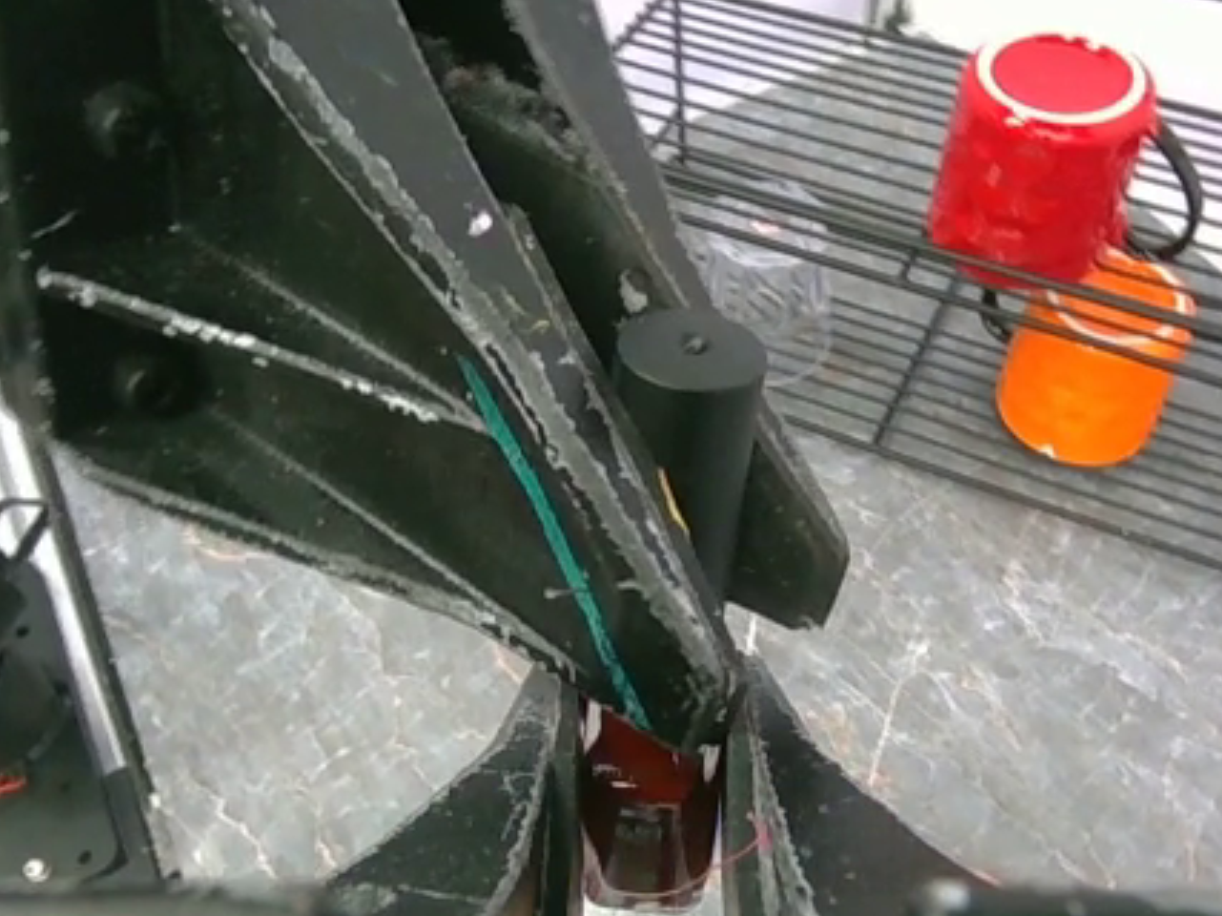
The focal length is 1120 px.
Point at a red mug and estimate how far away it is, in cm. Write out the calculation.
Location: (1054, 124)
Edge pixels: (1019, 42), (1084, 276)
Size in the image = √((1084 - 1019)² + (276 - 42)²) = 243 px
Actual size ≈ 10.9 cm
Depth = focal length · actual size / size in the image = 1120 · 10.9 / 243 = 50.2 cm
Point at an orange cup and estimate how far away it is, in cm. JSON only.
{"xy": [1077, 402], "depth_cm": 59.2}
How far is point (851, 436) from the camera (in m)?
0.652
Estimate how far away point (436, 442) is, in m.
0.112
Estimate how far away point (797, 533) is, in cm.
12.2
